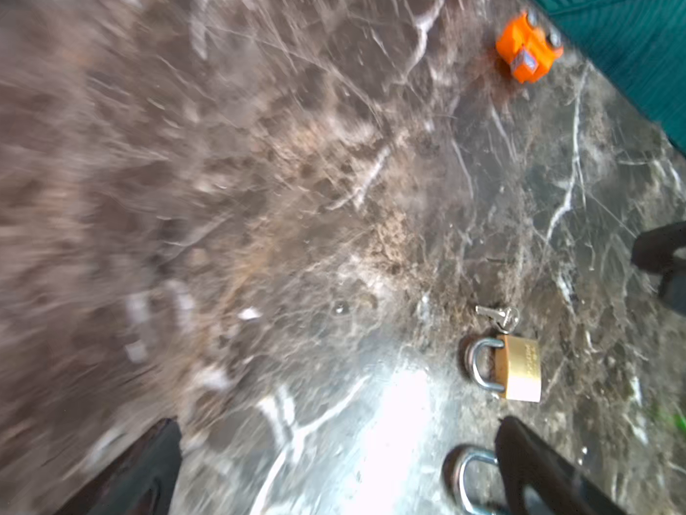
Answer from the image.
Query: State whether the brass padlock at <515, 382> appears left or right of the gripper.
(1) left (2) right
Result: (2)
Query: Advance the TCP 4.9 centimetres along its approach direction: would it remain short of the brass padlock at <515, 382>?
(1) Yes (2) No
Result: (1)
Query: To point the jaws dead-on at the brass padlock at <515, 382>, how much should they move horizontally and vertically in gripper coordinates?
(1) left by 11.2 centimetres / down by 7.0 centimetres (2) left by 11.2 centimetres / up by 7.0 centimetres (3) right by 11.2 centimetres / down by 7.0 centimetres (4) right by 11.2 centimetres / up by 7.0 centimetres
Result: (3)
